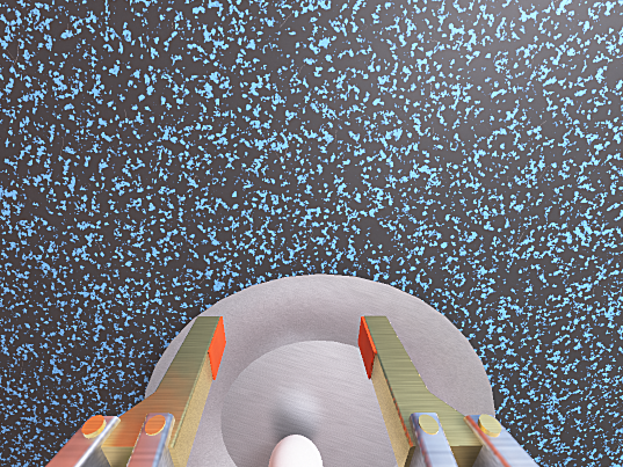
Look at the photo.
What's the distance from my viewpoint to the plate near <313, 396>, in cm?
20.2cm.
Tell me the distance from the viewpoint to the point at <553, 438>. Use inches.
9.1in.
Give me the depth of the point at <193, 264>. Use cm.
18.1cm.
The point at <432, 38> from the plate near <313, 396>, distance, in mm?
256mm.
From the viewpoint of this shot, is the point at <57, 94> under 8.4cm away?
No.
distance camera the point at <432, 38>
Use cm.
16.9cm.
